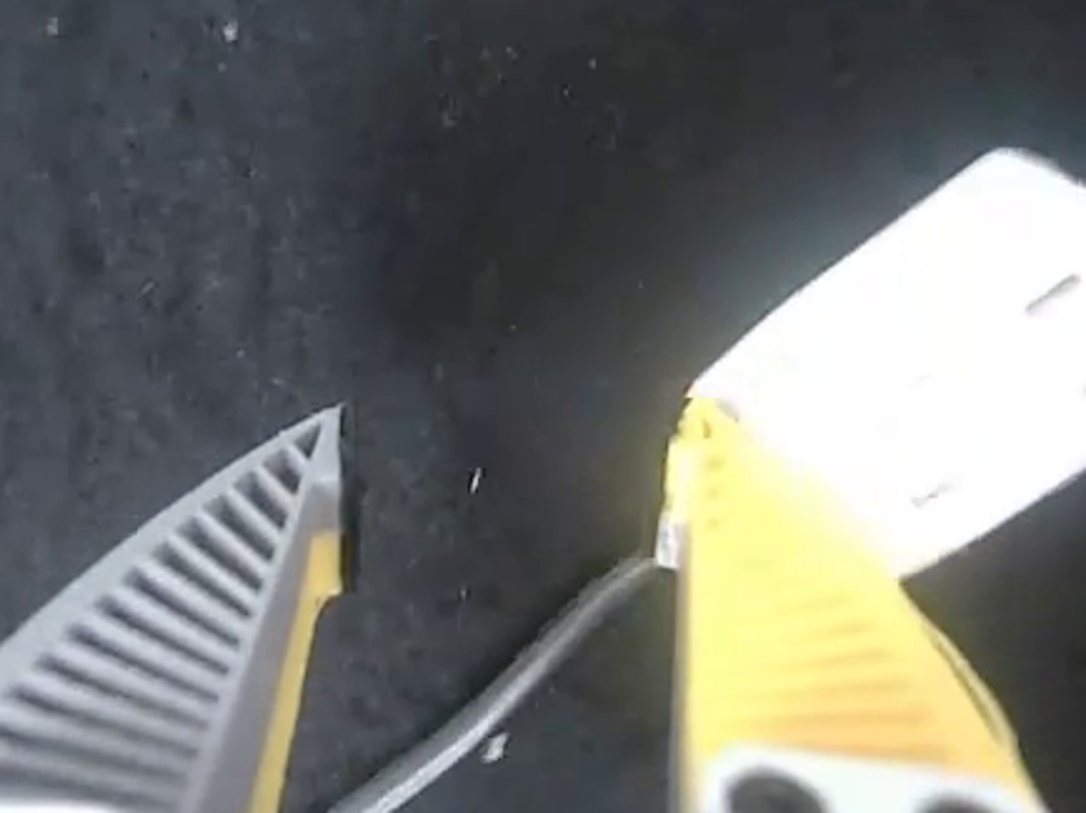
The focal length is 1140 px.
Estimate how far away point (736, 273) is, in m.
0.14
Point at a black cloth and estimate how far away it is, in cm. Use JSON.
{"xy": [193, 71], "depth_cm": 13.3}
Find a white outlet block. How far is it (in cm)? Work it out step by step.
Pixel: (1002, 341)
Endpoints: (860, 246), (1043, 494)
Span in pixels = √((1043 - 860)² + (494 - 246)²) = 308 px
Real span ≈ 3.6 cm
Distance from the camera = focal length · real span / span in pixels = 1140 · 3.6 / 308 = 13.3 cm
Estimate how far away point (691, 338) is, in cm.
14.3
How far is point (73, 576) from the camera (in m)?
0.15
